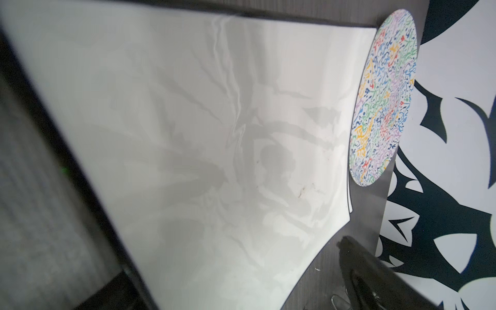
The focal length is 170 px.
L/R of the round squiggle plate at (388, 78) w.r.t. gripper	Right.
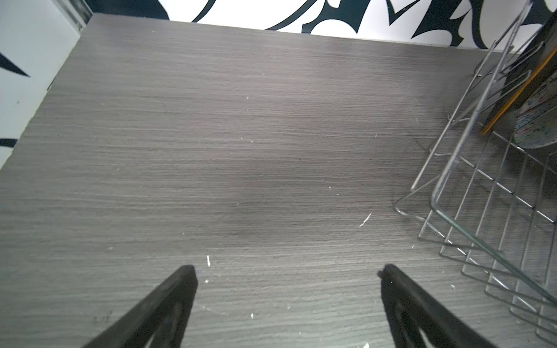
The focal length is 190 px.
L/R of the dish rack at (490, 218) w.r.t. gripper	Right.
